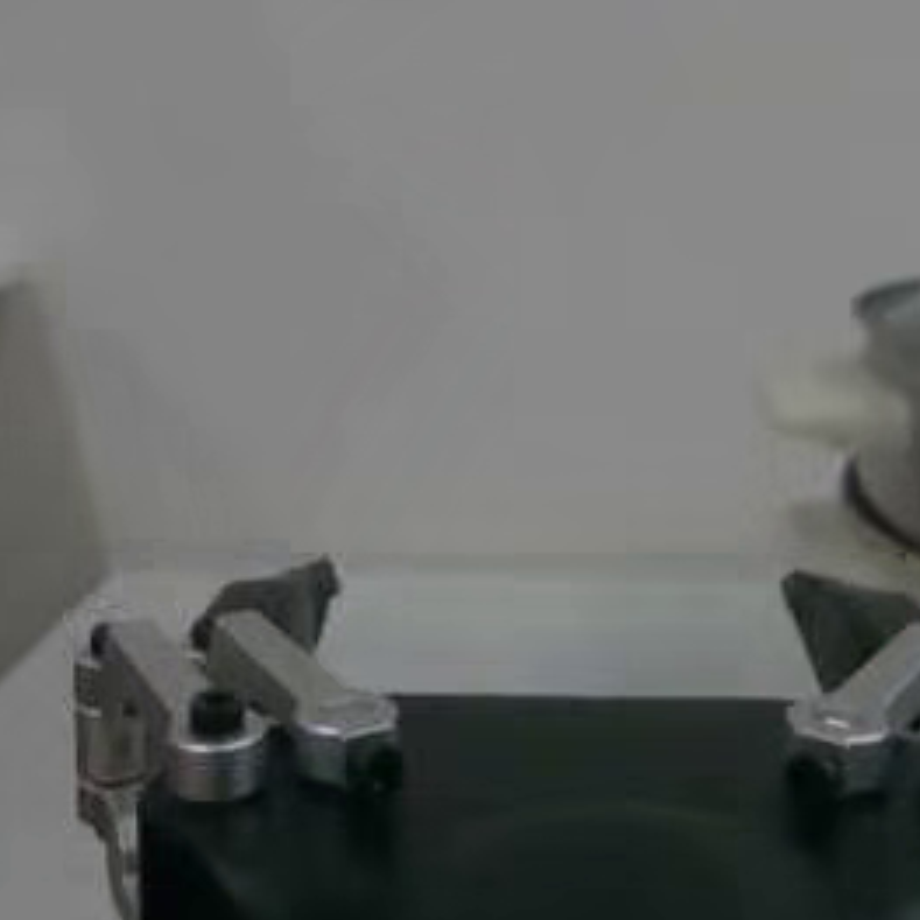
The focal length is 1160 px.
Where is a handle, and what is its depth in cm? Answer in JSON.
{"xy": [830, 407], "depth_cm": 40.5}
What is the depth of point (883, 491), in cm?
41.4
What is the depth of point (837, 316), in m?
0.72
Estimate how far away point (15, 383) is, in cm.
77.5
